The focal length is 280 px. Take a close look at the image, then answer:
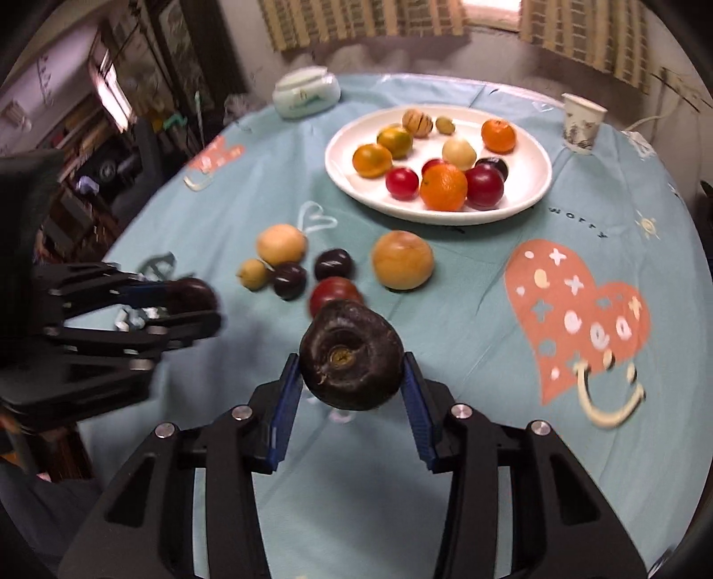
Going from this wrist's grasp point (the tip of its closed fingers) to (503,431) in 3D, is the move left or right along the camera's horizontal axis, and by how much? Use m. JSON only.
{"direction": "right", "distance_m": 0.047}

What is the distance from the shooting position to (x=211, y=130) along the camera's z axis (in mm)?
1325

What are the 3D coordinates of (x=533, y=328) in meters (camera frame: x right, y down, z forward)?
(0.131, 0.027, 0.166)

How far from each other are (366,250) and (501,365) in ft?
0.47

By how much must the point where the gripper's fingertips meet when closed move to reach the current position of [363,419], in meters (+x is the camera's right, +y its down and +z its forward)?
(0.006, 0.047, 0.035)

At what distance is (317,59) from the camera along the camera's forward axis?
937 mm

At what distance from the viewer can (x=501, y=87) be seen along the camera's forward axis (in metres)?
0.40

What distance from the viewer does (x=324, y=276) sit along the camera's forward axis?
0.21m

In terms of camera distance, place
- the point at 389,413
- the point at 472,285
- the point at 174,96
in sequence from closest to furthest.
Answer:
the point at 389,413
the point at 472,285
the point at 174,96

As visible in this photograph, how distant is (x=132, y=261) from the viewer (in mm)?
318

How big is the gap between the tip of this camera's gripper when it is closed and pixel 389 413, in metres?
0.06

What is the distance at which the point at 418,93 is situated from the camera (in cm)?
41.7

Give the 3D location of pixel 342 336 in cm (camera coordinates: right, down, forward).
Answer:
(-0.4, 1.9, 11.3)

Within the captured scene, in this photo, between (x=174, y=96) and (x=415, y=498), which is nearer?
(x=415, y=498)

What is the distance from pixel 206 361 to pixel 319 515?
0.502 feet

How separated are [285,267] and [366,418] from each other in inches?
5.26

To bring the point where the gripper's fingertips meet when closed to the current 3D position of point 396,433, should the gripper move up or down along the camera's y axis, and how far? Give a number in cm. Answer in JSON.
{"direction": "down", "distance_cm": 5.3}

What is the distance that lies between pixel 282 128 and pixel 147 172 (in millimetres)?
1899

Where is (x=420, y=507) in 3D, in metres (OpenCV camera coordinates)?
(0.041, 0.132, 0.124)

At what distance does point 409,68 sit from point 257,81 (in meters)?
0.92

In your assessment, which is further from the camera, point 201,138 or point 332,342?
point 201,138

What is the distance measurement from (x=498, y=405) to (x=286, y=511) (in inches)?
6.15

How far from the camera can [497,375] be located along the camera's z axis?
158mm

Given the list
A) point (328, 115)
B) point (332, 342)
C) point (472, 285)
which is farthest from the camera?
point (328, 115)

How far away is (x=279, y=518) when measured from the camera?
131 mm

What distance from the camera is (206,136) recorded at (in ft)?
4.51

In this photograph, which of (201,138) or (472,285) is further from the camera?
(201,138)
